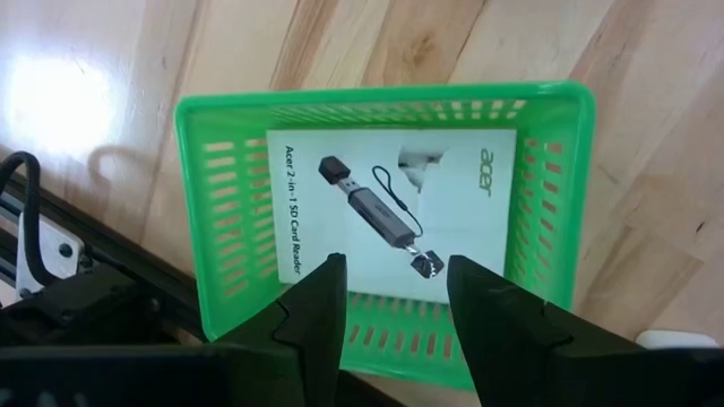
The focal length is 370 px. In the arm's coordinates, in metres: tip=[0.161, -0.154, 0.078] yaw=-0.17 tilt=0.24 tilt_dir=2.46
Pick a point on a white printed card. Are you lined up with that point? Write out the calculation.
White printed card: at (389, 209)
Where the gripper would land: (415, 216)
Offset right in the picture ≈ -0.013 m
Offset up in the picture ≈ 0.003 m
Picture right, in the arm's axes = (cos(yaw), sin(yaw)) = (cos(-0.17), sin(-0.17)) = (0.986, -0.169)
Picture up, in the arm's axes = (-sin(yaw), cos(yaw)) = (0.169, 0.986)
Move = offset right * picture right + offset up * picture up = -0.013 * (0.986, -0.169) + 0.003 * (0.169, 0.986) = (-0.012, 0.005) m
Target = tip + move = (0.161, -0.154) + (-0.012, 0.005) = (0.149, -0.149) m
Length of the move = sqrt((-0.012)^2 + 0.005^2) = 0.013 m
Lined up (within 0.02 m)? 0.013 < 0.02, so yes
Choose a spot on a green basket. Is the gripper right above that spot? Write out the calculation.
Green basket: at (226, 226)
Where the gripper would land: (415, 216)
Offset right in the picture ≈ -0.085 m
Offset up in the picture ≈ -0.003 m
Picture right, in the arm's axes = (cos(yaw), sin(yaw)) = (cos(-0.17), sin(-0.17)) = (0.986, -0.169)
Picture up, in the arm's axes = (-sin(yaw), cos(yaw)) = (0.169, 0.986)
Move = offset right * picture right + offset up * picture up = -0.085 * (0.986, -0.169) + (-0.003) * (0.169, 0.986) = (-0.084, 0.011) m
Target = tip + move = (0.161, -0.154) + (-0.084, 0.011) = (0.077, -0.143) m
Length of the move = sqrt((-0.084)^2 + 0.011^2) = 0.085 m
Lined up (within 0.02 m)? 0.085 >= 0.02, so no
